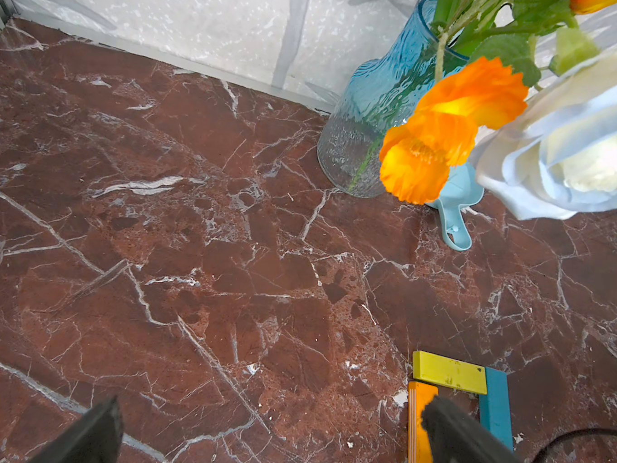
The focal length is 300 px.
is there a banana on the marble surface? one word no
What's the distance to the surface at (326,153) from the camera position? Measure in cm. Seen from the camera, the surface at (326,153) lies at a depth of 42.5 cm.
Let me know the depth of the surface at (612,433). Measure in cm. The z-distance from the camera to the surface at (612,433) is 44.0 cm.
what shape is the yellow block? long rectangular bar
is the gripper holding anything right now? No, there's nothing held between its fingers.
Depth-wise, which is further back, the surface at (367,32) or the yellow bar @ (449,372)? Of the surface at (367,32) and the yellow bar @ (449,372), the more remote from the camera is the surface at (367,32).
